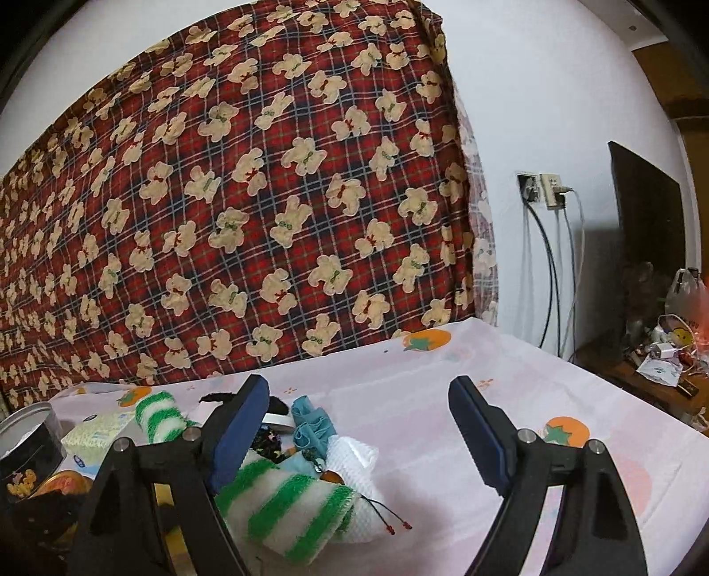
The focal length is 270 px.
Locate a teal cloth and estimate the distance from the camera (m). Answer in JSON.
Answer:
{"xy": [310, 426], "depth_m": 0.207}

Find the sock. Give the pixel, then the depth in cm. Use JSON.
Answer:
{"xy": [284, 505], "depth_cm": 13.3}

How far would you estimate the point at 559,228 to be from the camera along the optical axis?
54.1cm

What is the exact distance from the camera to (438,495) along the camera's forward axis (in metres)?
0.17

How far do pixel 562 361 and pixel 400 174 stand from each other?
409 mm

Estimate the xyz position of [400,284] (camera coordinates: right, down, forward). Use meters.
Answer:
(0.080, -0.039, 0.499)

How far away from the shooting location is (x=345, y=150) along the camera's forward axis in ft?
1.35

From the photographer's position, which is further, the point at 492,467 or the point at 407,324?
the point at 407,324

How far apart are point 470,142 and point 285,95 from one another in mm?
345

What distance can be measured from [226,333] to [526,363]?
0.49 metres

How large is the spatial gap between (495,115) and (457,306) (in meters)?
0.47

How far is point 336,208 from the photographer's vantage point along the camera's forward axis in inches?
17.21

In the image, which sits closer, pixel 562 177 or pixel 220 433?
pixel 220 433

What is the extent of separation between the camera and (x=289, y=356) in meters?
0.49

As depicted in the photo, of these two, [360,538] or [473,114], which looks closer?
[360,538]

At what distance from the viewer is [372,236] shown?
0.47 m

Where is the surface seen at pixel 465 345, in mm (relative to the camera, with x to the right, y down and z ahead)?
(177, 66, 421)

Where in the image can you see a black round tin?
(27, 443)

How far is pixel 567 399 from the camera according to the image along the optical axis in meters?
0.22

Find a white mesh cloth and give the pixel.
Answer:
[355,461]

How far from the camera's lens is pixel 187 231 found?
0.38 m
